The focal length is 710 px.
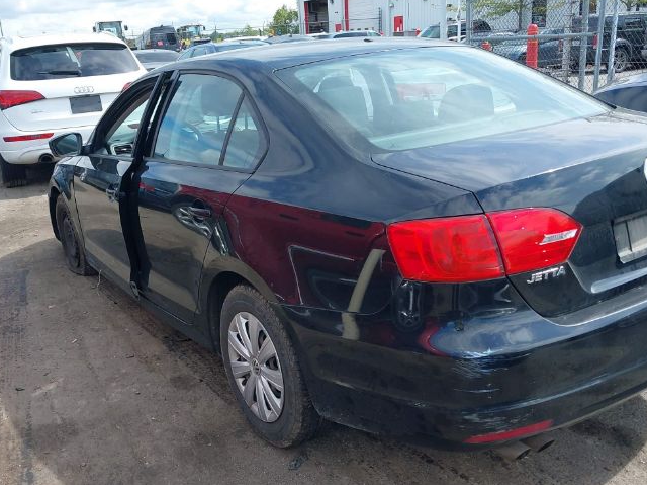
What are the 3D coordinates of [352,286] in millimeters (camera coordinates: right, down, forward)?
(96, 145, 2354)

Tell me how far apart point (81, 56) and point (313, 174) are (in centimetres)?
751

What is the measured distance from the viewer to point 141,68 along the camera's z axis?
31.3ft

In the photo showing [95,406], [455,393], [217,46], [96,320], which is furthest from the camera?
[217,46]

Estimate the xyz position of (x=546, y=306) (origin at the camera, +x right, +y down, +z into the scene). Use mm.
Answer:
(702, 201, 2231)

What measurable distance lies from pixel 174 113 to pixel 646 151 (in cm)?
226

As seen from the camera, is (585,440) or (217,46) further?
(217,46)

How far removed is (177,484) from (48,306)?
2.60 metres

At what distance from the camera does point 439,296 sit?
218 centimetres

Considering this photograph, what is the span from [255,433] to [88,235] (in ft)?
7.37

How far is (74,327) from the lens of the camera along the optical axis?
4636 mm

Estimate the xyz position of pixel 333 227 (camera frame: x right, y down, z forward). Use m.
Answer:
(0.03, -0.05, 2.40)

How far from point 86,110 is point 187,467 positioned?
6.78m

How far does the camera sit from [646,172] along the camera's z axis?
2.43m

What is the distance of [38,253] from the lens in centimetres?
637

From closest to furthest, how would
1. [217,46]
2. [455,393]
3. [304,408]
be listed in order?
1. [455,393]
2. [304,408]
3. [217,46]

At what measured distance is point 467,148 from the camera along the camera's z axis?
255cm

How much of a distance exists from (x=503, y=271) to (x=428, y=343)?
1.05 feet

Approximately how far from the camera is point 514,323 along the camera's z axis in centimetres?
218

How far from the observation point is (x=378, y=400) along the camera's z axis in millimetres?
2397

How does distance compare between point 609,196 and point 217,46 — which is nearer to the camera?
point 609,196

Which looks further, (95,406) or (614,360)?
(95,406)

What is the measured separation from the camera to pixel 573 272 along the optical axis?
226 cm
